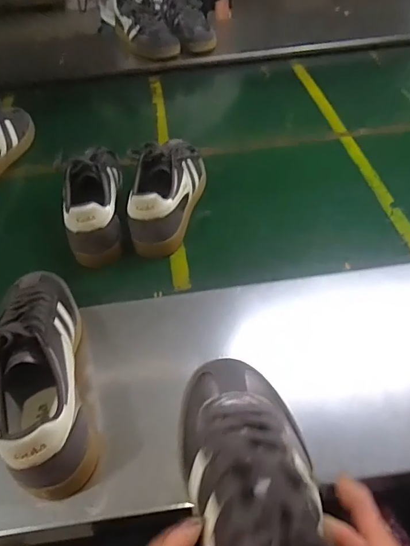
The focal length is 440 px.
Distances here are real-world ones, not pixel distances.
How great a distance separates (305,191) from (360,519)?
24.48 inches

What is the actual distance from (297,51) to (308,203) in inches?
24.21

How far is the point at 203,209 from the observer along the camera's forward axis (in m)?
0.794

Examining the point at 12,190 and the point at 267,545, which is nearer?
the point at 267,545

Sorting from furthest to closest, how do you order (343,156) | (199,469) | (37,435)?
1. (343,156)
2. (37,435)
3. (199,469)

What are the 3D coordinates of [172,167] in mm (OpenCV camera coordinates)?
(-48, -160, 681)

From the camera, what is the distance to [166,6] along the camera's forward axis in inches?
46.66

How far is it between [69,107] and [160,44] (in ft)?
0.937

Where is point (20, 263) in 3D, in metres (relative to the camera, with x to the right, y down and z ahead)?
(-0.298, -0.014, 0.716)

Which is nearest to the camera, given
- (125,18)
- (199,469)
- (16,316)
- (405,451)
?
(199,469)

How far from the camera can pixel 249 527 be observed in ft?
0.751

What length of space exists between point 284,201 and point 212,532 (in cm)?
62.6

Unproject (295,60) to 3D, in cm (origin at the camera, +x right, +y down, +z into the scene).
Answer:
(23.3, -54.1, 115.3)

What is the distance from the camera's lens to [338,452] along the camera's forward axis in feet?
1.380

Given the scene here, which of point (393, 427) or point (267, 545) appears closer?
point (267, 545)

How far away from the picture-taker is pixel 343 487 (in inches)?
10.84

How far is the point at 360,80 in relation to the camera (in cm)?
108.7

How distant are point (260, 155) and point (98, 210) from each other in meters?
0.364

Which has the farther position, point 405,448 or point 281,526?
point 405,448

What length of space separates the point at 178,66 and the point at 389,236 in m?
0.804

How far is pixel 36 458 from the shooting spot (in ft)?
1.146

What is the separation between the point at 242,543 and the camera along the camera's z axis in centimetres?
22.2

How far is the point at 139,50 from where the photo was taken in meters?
1.189
